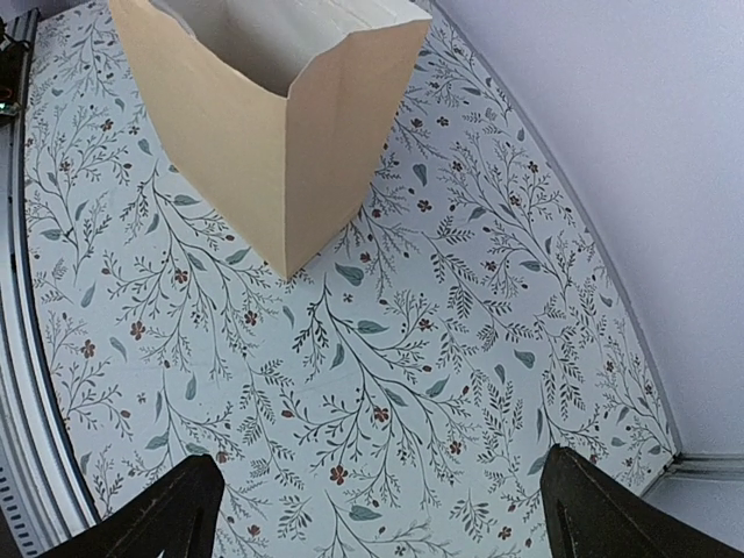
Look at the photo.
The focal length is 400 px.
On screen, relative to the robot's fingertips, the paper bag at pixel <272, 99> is higher.
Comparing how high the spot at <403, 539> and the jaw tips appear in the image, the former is lower.
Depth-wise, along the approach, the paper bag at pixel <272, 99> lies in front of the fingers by 11 centimeters.
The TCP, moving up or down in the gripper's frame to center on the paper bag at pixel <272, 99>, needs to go 9 centimeters up.
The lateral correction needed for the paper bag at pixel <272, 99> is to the left.
